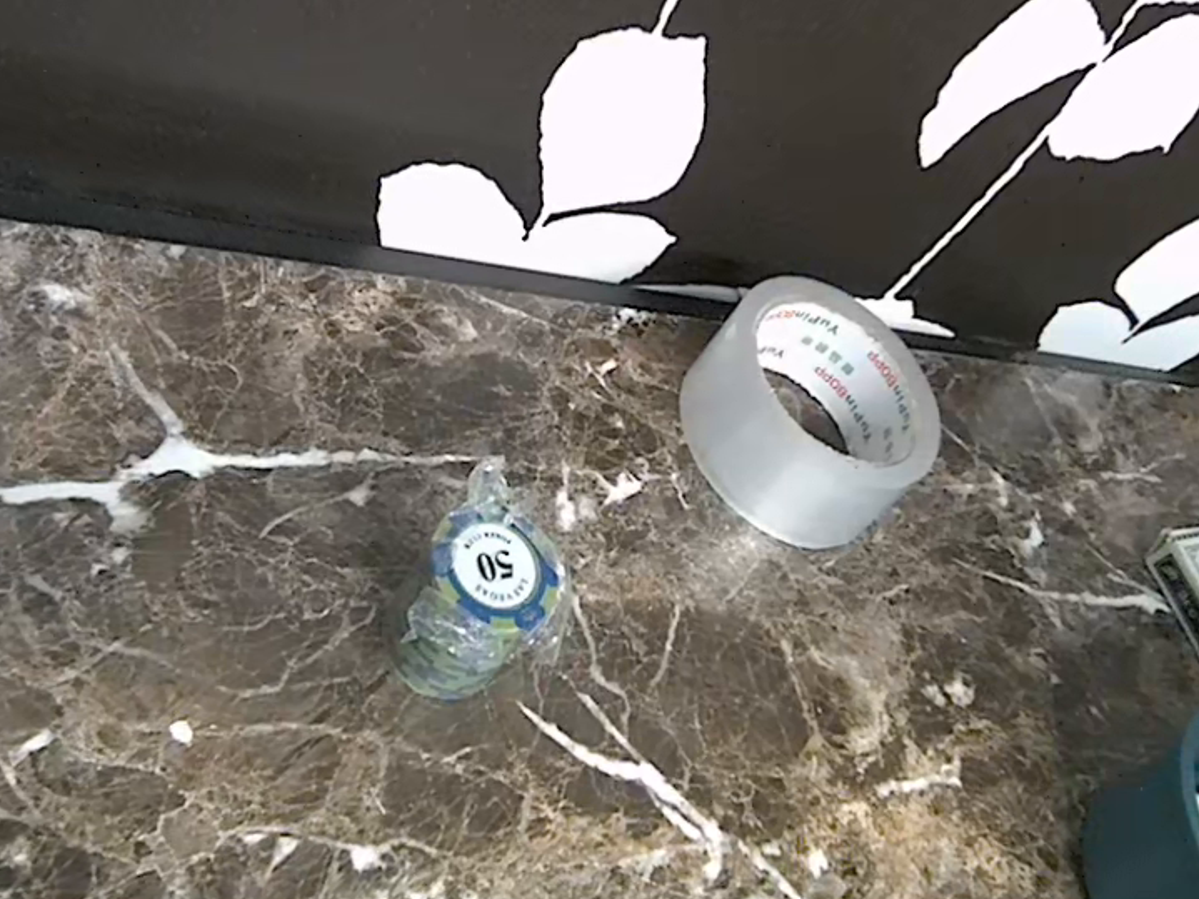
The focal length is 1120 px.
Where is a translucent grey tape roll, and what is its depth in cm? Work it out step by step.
Location: (807, 487)
Edge pixels: (720, 327), (895, 501)
Size in the image = sqrt((895 - 720)^2 + (501 - 327)^2) = 247 px
Real size: about 9.3 cm
Distance = focal length * real size / size in the image = 1120 * 9.3 / 247 = 42.2 cm
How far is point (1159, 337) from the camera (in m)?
0.682
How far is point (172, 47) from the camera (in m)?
0.383
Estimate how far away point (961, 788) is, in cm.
42.7
